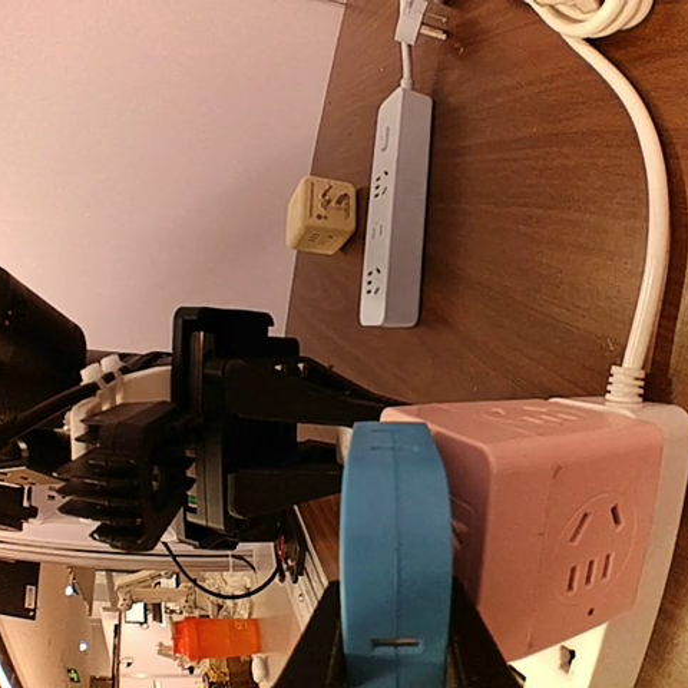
how far r the fingers from the pink cube located at x=555, y=516
Measure in m.
0.04 metres

To aim at the blue plug located at x=399, y=553, where should the TCP go, across and up or down? Measure in m.
right by 0.00 metres, up by 0.03 metres

